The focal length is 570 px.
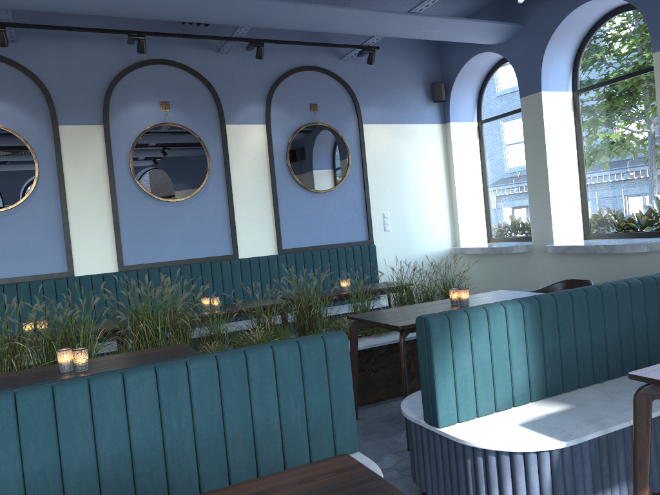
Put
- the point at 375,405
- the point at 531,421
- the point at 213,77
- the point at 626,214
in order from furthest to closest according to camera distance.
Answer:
the point at 213,77 → the point at 626,214 → the point at 375,405 → the point at 531,421

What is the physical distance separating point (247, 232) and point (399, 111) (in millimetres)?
2635

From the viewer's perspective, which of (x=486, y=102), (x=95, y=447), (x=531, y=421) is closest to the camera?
(x=95, y=447)

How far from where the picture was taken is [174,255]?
6.23 m

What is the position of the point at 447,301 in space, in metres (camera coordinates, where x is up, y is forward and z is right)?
(-0.41, 4.35, 0.89)

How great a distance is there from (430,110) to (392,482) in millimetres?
5688

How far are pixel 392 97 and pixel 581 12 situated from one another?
2420 mm

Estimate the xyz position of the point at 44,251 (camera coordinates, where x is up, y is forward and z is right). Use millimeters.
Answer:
(-35, 5677, -2839)

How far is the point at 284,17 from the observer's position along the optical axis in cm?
534

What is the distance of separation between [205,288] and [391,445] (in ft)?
5.84

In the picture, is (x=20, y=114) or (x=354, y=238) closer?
(x=20, y=114)

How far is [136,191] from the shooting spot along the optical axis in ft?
19.9

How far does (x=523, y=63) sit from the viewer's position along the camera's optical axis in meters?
6.46

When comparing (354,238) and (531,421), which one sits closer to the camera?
(531,421)

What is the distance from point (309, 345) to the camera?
89.4 inches

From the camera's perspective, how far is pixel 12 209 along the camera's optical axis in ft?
18.3

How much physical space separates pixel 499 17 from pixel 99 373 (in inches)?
249

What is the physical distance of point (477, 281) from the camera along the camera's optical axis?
7534mm

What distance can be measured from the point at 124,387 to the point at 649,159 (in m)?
5.61

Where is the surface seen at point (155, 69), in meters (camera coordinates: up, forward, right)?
(1.92, 6.16, -1.89)

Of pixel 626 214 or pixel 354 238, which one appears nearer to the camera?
pixel 626 214

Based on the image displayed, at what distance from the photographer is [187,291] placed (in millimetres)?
6202

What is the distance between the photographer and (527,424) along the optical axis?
8.20 feet
